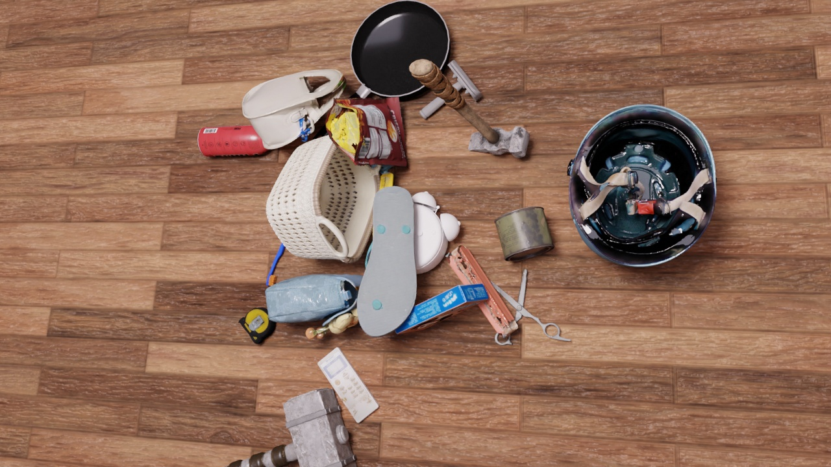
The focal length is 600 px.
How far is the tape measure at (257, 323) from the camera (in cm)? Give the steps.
Opposite edges: (249, 311), (268, 336)
True size ≈ 6.2 cm
Size in pixels = √((268 − 249)² + (336 − 311)²) = 31 px
Depth = focal length × true size / size in pixels = 600 × 6.2 / 31 = 120.0 cm
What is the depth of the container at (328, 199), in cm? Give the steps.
Opposite edges: (325, 135), (325, 259)
True size ≈ 22.3 cm
Size in pixels = 259 − 135 = 124 px
Depth = focal length × true size / size in pixels = 600 × 22.3 / 124 = 107.9 cm
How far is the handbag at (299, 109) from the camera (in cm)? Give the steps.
Opposite edges: (242, 114), (345, 85)
True size ≈ 20.4 cm
Size in pixels = √((345 − 242)² + (114 − 85)²) = 107 px
Depth = focal length × true size / size in pixels = 600 × 20.4 / 107 = 114.4 cm
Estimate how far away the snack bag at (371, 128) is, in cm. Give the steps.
Opposite edges: (327, 131), (404, 131)
True size ≈ 13.8 cm
Size in pixels = 404 − 327 = 77 px
Depth = focal length × true size / size in pixels = 600 × 13.8 / 77 = 107.5 cm
